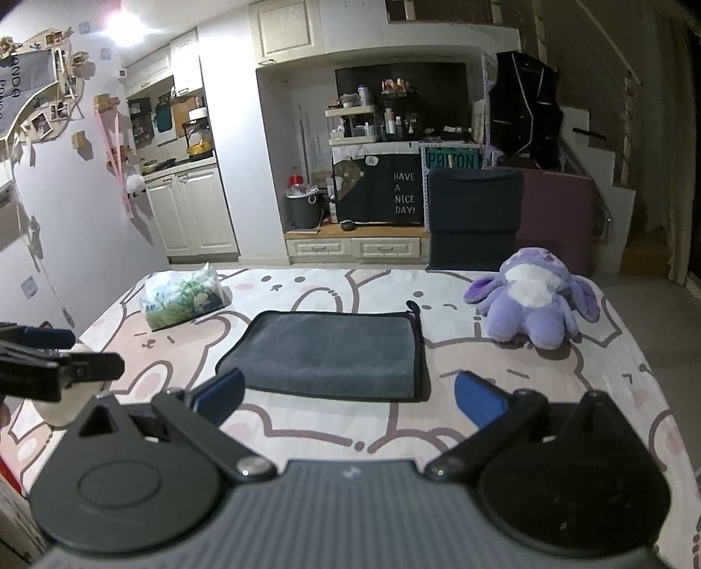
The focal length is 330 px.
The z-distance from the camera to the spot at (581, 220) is 1.58 m.
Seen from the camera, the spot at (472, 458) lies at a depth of 0.06 m.
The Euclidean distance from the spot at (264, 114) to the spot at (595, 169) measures 2.25 m.
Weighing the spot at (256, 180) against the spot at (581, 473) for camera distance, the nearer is the spot at (581, 473).
